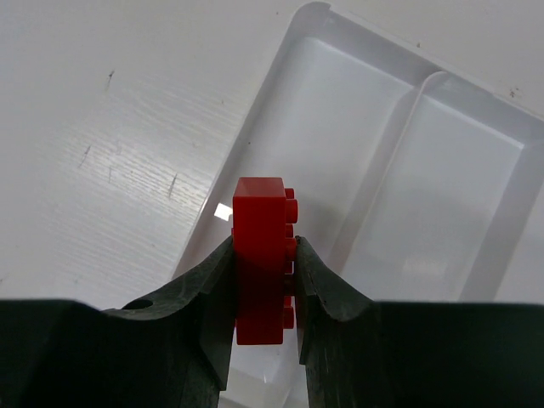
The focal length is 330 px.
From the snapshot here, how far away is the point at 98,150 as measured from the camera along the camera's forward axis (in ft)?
0.763

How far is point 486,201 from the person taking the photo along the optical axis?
0.249m

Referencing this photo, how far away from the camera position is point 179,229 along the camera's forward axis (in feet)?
0.774

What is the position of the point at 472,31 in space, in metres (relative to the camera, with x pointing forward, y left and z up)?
(0.253, -0.148, 0.131)

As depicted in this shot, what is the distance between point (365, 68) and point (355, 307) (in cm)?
21.5

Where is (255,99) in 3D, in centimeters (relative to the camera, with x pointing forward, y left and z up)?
(23.8, 1.7, 7.3)

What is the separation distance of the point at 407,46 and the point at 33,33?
0.253m

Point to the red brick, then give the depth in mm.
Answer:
(259,255), 123 mm

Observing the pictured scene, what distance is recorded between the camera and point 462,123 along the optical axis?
24.8 cm

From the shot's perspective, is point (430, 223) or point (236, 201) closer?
point (236, 201)

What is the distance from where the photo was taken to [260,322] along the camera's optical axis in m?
0.131

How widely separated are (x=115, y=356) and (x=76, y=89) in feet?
0.800

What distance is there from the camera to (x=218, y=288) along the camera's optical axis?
0.312ft

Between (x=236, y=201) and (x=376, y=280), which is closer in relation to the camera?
(x=236, y=201)

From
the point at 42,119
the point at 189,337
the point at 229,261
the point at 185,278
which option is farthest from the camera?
the point at 42,119

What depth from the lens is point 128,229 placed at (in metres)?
0.233

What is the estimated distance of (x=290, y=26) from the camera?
0.240 metres

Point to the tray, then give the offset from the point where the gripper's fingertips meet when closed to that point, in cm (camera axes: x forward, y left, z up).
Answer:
(323, 119), offset (9.4, -3.8, 7.9)

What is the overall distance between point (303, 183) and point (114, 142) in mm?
137
